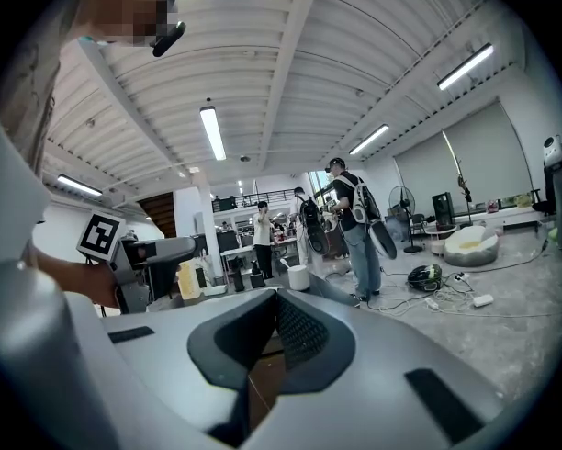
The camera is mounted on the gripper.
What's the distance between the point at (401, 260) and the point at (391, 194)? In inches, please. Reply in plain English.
The real-world distance between the point at (401, 260) and the point at (391, 194) is approximately 60.5 inches.
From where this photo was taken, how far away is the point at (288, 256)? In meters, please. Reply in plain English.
Seen from the camera, the point at (288, 256) lies at a depth of 3.524 meters.
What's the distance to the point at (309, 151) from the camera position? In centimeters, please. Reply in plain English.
In this image, the depth of the point at (309, 151) is roughly 305.6 centimeters.
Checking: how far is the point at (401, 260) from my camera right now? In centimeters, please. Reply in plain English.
Seen from the camera, the point at (401, 260) lies at a depth of 214.0 centimeters.
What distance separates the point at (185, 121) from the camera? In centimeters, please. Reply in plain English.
In this image, the depth of the point at (185, 121) is roughly 152.3 centimeters.
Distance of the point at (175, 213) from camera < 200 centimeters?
No.
